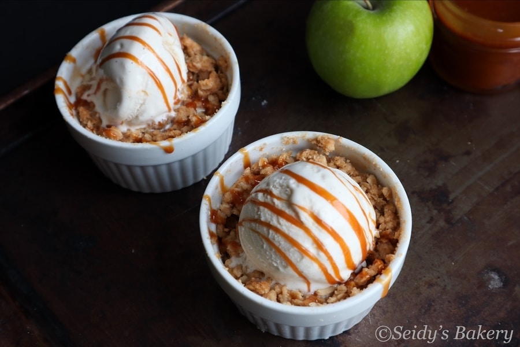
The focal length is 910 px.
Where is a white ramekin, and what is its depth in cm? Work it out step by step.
Position in the image: (288, 313)
Edges: (288, 133), (315, 338)
Apparent size = √((315 - 288)² + (338 - 133)²) = 207 px
Actual size ≈ 9.2 cm
Distance = focal length × actual size / apparent size = 910 × 9.2 / 207 = 40.4 cm
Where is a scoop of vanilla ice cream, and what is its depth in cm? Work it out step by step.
Position in the image: (307, 226)
Edges: (239, 231), (374, 221)
Apparent size = √((374 - 239)² + (231 - 221)²) = 135 px
Actual size ≈ 5.8 cm
Distance = focal length × actual size / apparent size = 910 × 5.8 / 135 = 39.1 cm
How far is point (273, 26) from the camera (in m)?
0.542
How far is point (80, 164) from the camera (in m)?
0.495
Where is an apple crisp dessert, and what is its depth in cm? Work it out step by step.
Position in the image: (281, 290)
Edges: (216, 226), (398, 229)
Apparent size = √((398 - 216)² + (229 - 226)²) = 182 px
Actual size ≈ 8.3 cm
Distance = focal length × actual size / apparent size = 910 × 8.3 / 182 = 41.5 cm
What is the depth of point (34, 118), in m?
0.502
